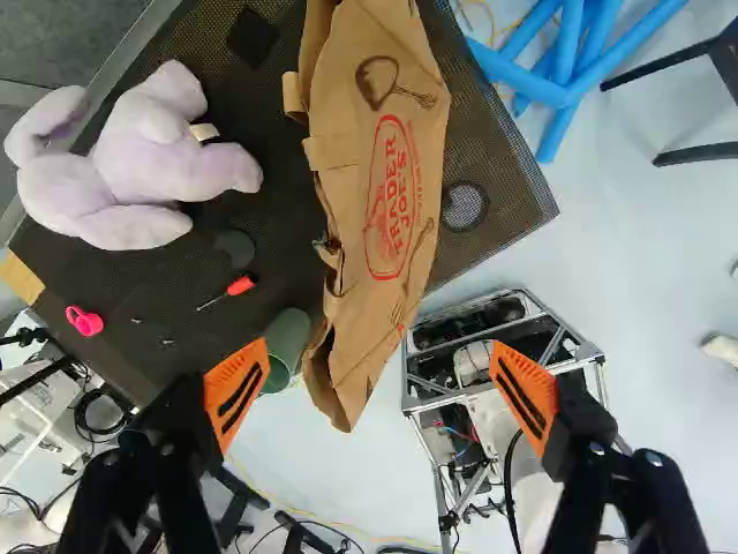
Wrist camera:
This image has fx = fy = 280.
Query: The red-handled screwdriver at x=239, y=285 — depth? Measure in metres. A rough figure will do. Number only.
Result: 0.55
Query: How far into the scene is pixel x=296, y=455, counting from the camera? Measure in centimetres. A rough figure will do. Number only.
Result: 171
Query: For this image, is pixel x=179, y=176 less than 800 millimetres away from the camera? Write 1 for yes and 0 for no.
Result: 1
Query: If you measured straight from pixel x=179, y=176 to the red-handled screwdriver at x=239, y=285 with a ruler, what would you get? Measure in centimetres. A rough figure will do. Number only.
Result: 23
